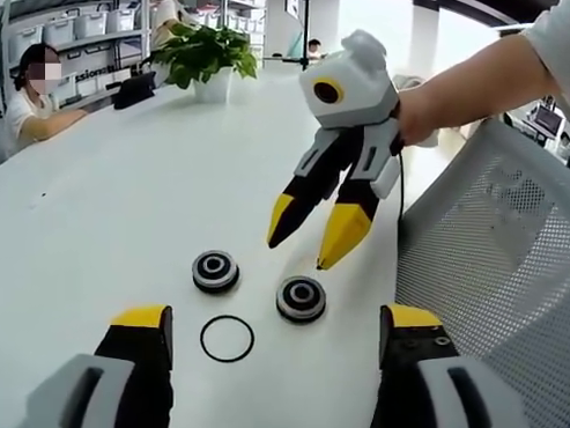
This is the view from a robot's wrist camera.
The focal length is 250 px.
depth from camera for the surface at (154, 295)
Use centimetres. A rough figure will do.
20cm.
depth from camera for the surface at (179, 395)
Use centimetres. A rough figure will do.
13cm.
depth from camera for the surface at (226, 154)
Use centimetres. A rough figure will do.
44cm.
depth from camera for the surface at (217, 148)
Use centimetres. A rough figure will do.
45cm.
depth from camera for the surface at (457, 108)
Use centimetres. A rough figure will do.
21cm.
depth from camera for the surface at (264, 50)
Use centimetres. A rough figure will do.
400cm.
